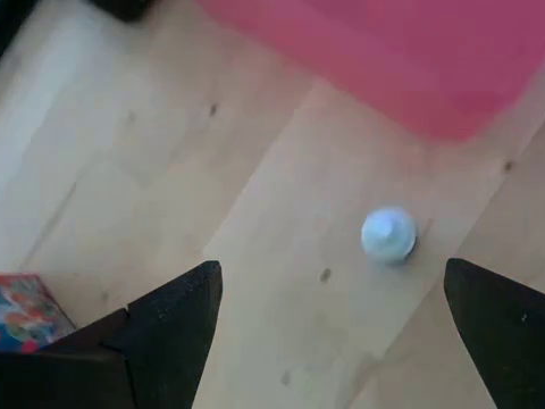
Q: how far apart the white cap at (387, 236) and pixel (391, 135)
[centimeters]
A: ~6.4 cm
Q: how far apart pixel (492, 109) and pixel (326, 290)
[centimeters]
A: ~10.1 cm
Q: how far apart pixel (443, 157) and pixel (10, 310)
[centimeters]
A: ~20.8 cm
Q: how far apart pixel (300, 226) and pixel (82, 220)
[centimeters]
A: ~12.7 cm
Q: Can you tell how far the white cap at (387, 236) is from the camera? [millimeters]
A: ~111 mm
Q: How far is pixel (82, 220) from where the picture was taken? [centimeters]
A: ~21.1 cm
